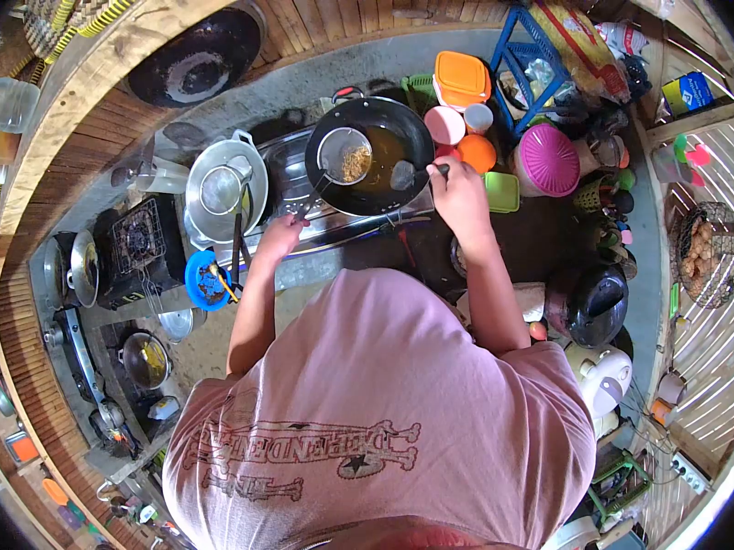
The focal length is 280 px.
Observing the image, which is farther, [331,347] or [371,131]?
[371,131]

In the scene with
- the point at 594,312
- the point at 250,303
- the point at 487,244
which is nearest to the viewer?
the point at 487,244

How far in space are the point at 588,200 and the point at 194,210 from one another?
125.3 cm

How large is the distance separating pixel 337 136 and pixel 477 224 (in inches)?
18.00

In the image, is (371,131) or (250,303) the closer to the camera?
(250,303)

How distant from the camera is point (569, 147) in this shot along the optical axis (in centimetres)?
60.0

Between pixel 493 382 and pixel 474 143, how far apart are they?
721 millimetres

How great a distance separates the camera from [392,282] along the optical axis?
1.456ft

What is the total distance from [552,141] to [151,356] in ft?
8.540

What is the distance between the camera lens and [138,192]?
837 mm

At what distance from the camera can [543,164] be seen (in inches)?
24.59

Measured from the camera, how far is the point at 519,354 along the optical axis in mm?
381

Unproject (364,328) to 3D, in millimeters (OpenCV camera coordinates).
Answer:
(-3, 65, 341)

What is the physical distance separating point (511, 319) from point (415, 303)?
0.597 feet

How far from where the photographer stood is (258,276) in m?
0.491

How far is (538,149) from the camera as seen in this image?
0.622 metres

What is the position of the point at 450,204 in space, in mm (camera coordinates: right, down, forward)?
(126, -106, 404)

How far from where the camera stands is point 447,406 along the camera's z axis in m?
0.234

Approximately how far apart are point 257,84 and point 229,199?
1.164 feet

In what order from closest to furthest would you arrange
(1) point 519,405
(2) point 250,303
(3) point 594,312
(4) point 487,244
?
(1) point 519,405, (4) point 487,244, (2) point 250,303, (3) point 594,312

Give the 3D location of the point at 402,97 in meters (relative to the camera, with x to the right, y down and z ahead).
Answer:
(0.123, -0.597, 0.809)

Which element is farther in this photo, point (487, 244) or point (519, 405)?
point (487, 244)

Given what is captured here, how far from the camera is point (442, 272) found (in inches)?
35.17
